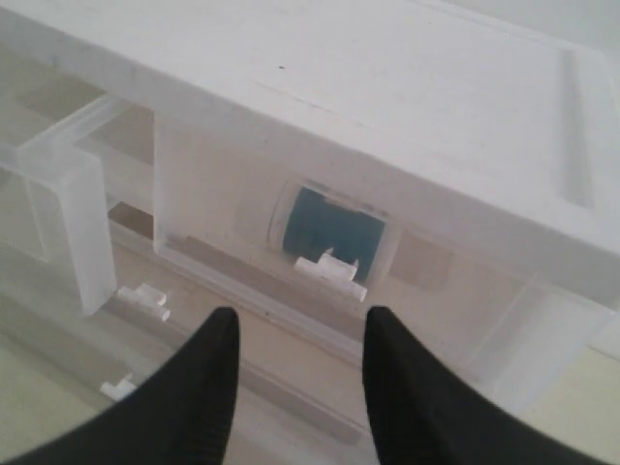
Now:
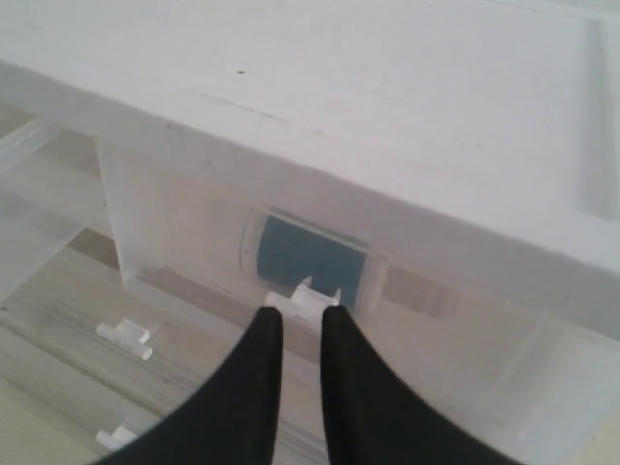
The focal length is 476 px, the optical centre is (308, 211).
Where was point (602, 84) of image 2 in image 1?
[575, 105]
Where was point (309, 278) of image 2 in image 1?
[331, 249]
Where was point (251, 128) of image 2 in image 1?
[304, 115]
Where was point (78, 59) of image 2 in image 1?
[147, 44]
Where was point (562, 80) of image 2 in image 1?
[543, 99]
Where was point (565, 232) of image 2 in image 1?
[553, 212]
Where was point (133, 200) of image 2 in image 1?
[177, 172]
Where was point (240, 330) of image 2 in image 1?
[260, 294]
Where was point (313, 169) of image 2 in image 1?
[359, 151]
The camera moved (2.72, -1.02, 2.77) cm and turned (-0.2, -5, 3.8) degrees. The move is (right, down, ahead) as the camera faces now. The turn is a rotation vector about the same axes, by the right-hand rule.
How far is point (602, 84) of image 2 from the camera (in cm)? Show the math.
In image 1: (575, 105)
Lens distortion: small
Without the rotation = (575, 105) rotated by (0.2, 5, -3.8) degrees = (624, 78)
Disparity in x = 624 - 602 = 22 px
Pixels from centre = 624 - 308 = 316 px
Depth = (focal length * move right - pixels from centre * move ahead) / disparity = (476 * 2.72 - 316 * 2.77) / 22 = (1294.72 - 875.32) / 22 = 419.4 / 22 = 19.1 cm
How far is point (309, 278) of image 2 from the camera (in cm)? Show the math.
In image 1: (331, 249)
Lens distortion: small
Without the rotation = (331, 249) rotated by (0.2, 5, -3.8) degrees = (375, 245)
Disparity in x = 375 - 309 = 66 px
Pixels from centre = 375 - 308 = 67 px
Depth = (focal length * move right - pixels from centre * move ahead) / disparity = (476 * 2.72 - 67 * 2.77) / 66 = (1294.72 - 185.59) / 66 = 1109.13 / 66 = 16.8 cm
